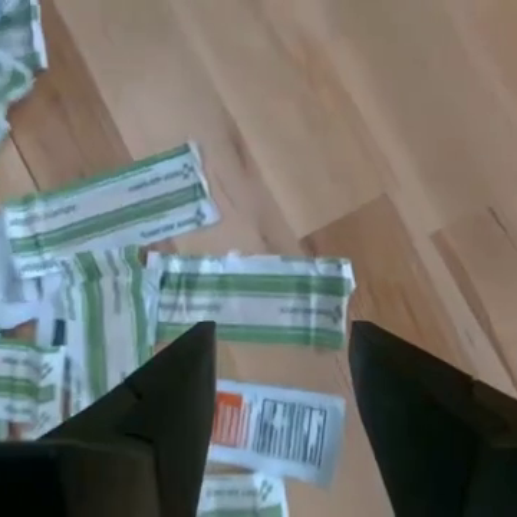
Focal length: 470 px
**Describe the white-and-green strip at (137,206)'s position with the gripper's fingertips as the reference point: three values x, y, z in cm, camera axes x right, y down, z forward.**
-5.5, -4.0, 8.1

